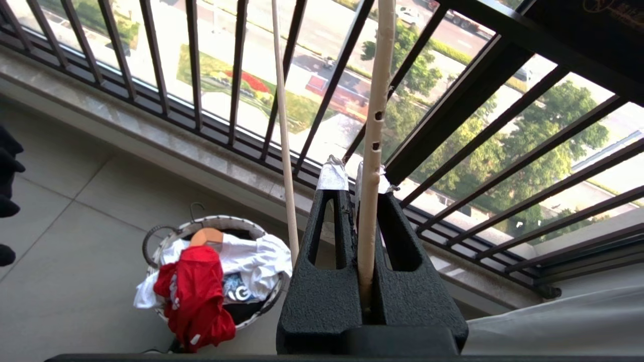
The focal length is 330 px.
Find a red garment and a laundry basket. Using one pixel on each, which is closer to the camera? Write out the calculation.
Red garment: at (188, 283), depth ≈ 85.1 cm
Laundry basket: at (233, 225), depth ≈ 105.8 cm
Depths: 85.1 < 105.8
Closer to the camera: red garment
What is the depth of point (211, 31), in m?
0.812
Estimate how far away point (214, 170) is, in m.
1.168
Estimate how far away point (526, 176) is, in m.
0.868
